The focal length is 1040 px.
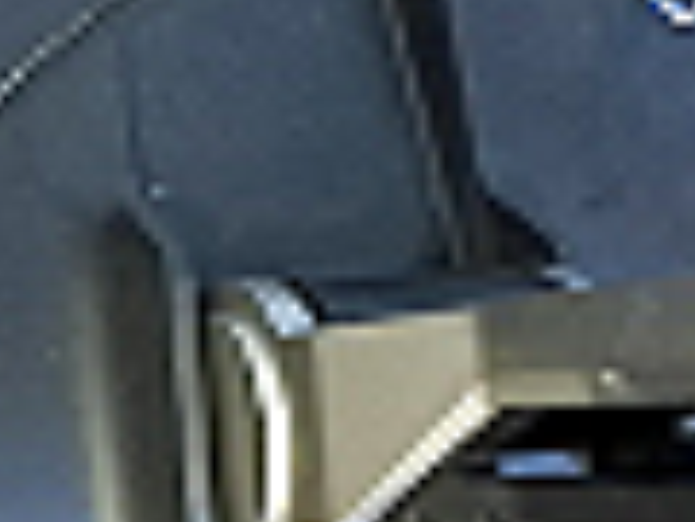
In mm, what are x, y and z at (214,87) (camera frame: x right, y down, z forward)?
(-69, -88, 545)

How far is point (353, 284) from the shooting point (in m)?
0.438

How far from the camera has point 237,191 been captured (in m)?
0.527

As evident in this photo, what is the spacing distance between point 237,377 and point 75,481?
0.280 ft

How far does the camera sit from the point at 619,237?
0.614 meters

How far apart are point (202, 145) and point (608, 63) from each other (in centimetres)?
26.3

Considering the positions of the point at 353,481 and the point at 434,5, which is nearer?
the point at 353,481

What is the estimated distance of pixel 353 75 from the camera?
0.592 metres

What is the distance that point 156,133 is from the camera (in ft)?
1.698

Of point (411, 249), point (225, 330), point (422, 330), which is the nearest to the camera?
point (422, 330)

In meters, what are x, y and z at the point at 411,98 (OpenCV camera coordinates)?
(0.035, -0.090, 0.605)

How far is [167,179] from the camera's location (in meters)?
0.511

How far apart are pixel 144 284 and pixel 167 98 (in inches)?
4.94

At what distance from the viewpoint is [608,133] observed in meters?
0.631

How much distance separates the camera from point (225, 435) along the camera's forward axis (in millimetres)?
408

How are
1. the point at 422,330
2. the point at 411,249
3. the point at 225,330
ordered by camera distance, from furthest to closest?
the point at 411,249
the point at 225,330
the point at 422,330

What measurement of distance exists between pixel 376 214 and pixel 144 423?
0.634ft

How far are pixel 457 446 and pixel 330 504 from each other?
0.059m

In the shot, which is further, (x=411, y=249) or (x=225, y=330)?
(x=411, y=249)

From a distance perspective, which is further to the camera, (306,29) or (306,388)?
(306,29)

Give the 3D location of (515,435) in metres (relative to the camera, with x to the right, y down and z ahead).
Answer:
(0.054, 0.057, 0.335)

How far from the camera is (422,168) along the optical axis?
1.944ft

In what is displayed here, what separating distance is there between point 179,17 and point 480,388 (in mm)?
314
